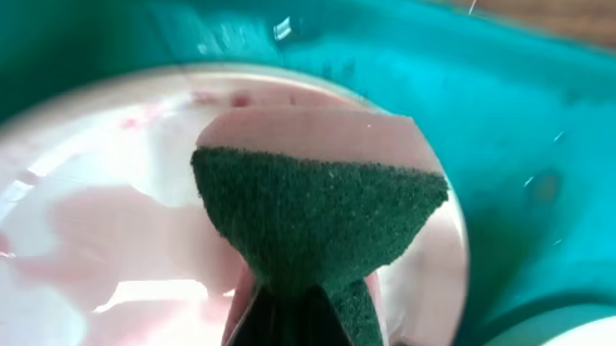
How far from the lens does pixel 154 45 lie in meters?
0.11

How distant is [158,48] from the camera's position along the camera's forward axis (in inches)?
4.52

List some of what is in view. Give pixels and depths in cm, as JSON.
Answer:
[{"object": "plate", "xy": [75, 250], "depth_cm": 12.8}, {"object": "green sponge", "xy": [319, 217], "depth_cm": 8.2}]

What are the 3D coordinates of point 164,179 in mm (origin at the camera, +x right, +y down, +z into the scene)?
(-46, 2, 129)

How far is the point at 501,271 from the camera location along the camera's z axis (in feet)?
0.65

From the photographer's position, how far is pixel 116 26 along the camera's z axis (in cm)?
10.9

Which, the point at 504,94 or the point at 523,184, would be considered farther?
the point at 523,184

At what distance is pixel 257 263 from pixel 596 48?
0.547 feet

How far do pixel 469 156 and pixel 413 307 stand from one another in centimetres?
6.7

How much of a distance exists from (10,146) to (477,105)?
0.516 feet

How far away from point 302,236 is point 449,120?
98mm

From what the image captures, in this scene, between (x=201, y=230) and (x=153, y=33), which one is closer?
(x=153, y=33)

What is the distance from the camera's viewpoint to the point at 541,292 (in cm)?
21.5

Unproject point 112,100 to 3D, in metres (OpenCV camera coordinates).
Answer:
(-0.056, -0.021, 0.114)

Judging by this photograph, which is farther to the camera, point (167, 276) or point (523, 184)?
point (523, 184)

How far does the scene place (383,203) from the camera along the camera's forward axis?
0.274 ft

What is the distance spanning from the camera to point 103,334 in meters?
0.14

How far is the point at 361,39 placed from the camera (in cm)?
13.3
